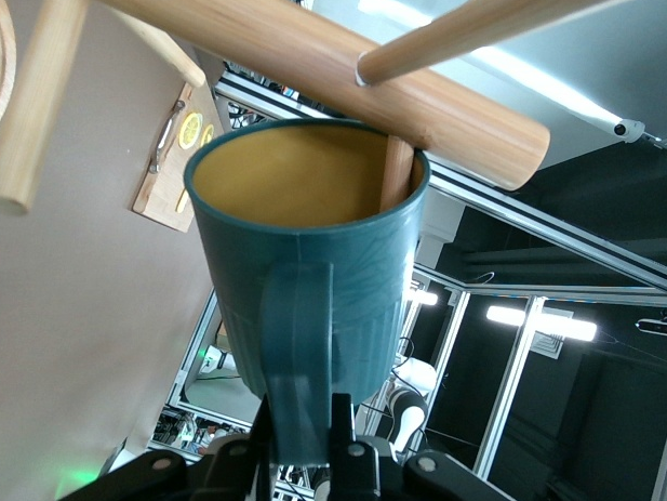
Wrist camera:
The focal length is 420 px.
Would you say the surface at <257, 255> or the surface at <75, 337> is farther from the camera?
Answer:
the surface at <75, 337>
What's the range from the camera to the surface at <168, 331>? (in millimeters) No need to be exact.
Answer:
1293 millimetres
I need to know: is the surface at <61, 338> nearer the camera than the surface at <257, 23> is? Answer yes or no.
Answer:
no
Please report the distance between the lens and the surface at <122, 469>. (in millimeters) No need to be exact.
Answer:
106 millimetres
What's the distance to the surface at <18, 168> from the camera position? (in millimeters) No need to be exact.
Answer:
132 millimetres
